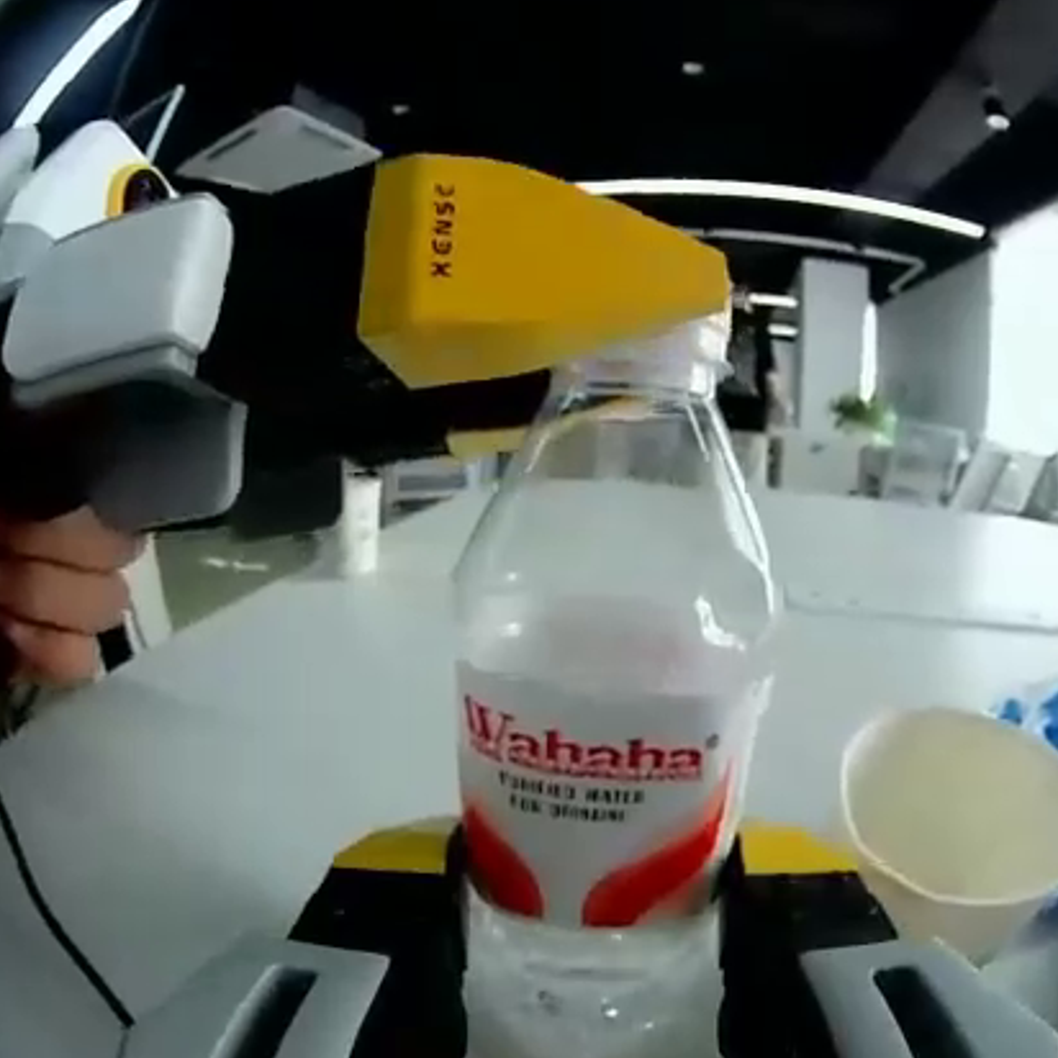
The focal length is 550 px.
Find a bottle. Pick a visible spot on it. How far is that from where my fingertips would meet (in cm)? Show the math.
Where the fingertips would meet: pixel (630, 808), depth ≈ 12.8 cm
Bottle: pixel (615, 573), depth ≈ 7.0 cm
Forward = object depth - fingertip depth = 7.0 - 12.8 = -5.8 cm
Right of the fingertips ≈ -0.7 cm
Down from the fingertips ≈ -5.7 cm
Straight-line distance = sqrt(forward^2 + right^2 + down^2) = sqrt((-5.8)^2 + (-0.7)^2 + (-5.7)^2) = 8.2 cm
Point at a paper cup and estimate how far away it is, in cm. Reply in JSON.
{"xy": [966, 812], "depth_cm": 11.4}
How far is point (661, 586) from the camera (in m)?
0.069
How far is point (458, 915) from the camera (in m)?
0.078
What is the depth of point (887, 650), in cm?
33.0
